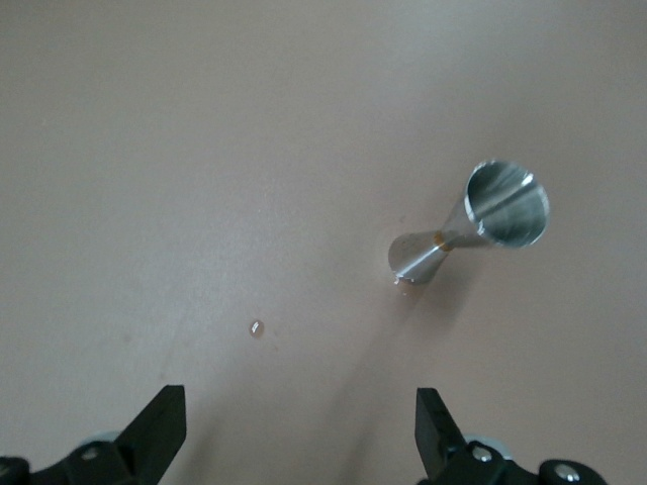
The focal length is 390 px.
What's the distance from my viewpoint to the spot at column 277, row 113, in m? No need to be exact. 0.32 metres
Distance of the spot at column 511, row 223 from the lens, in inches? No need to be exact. 9 inches
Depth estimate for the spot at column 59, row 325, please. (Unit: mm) 242 millimetres
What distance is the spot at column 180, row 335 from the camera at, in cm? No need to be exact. 26 centimetres
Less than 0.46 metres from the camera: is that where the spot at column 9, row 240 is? Yes
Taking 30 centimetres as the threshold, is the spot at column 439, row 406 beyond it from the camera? No
